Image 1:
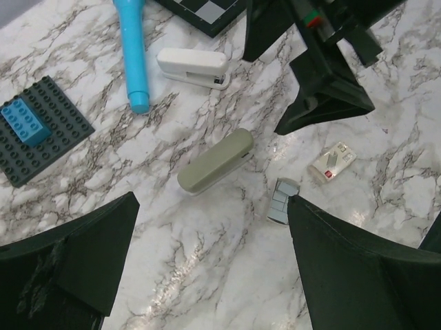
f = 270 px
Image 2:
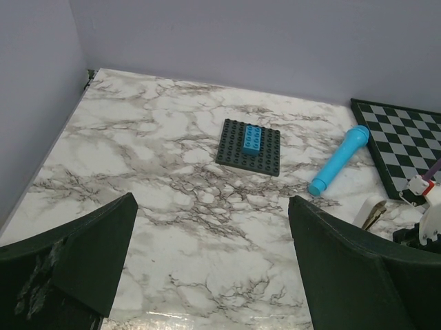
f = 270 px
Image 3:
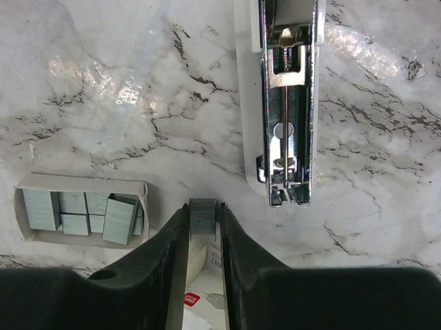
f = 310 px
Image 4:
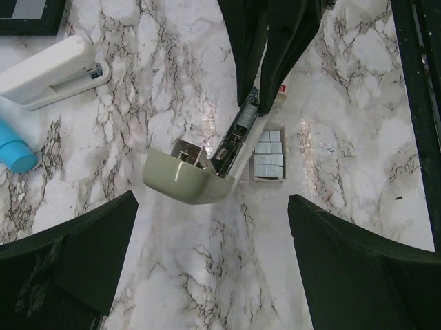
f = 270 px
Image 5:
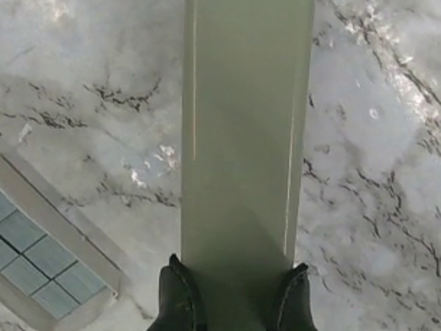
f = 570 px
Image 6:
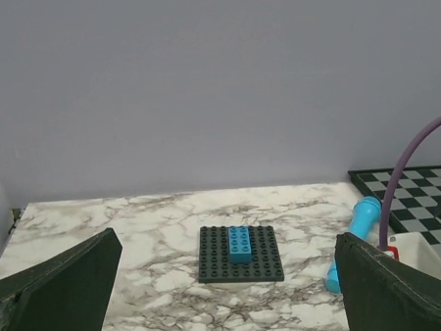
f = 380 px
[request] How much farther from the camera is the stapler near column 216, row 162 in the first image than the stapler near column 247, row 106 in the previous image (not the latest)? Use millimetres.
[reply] 203mm
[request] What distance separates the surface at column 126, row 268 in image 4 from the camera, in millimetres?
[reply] about 247mm
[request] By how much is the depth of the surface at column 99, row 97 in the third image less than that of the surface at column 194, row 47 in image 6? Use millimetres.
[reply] 547mm
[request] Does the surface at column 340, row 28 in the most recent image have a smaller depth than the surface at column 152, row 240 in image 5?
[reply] nope
